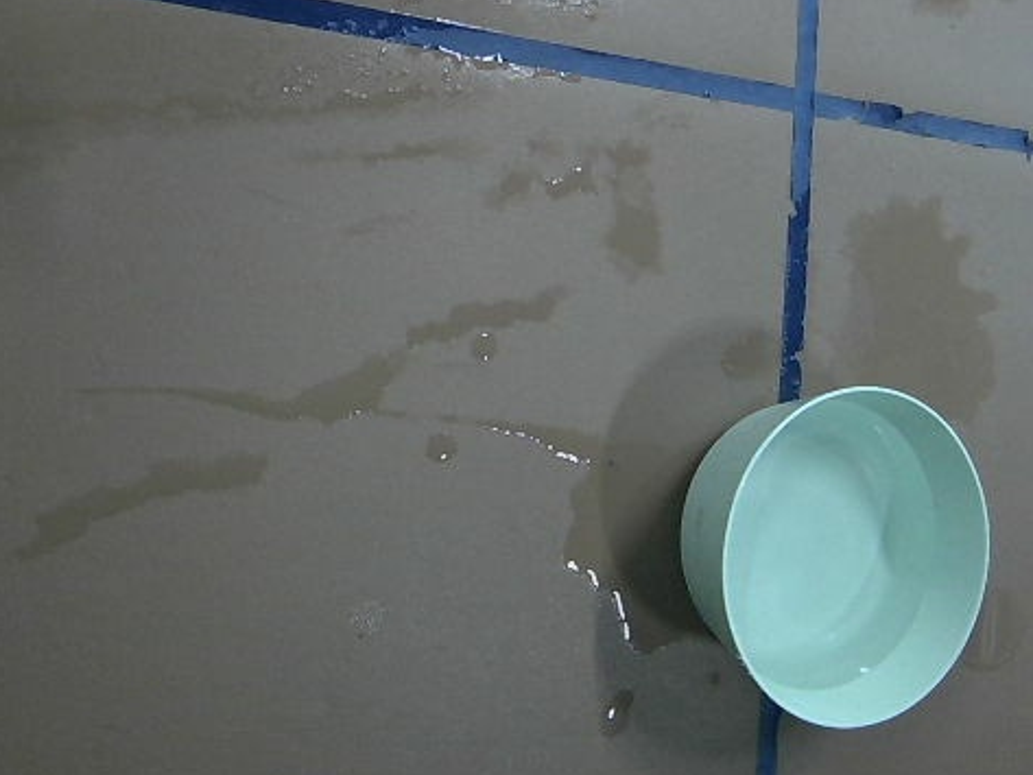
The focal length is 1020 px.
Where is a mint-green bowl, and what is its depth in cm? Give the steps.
Pixel: (833, 525)
Edge pixels: (801, 402), (880, 719)
Span in the image = sqrt((880 - 801)^2 + (719 - 402)^2) = 327 px
Physical span: about 11.6 cm
Depth = focal length * physical span / span in the image = 1020 * 11.6 / 327 = 36.2 cm
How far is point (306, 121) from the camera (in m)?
0.334
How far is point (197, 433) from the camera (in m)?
0.318
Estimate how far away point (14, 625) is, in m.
0.297
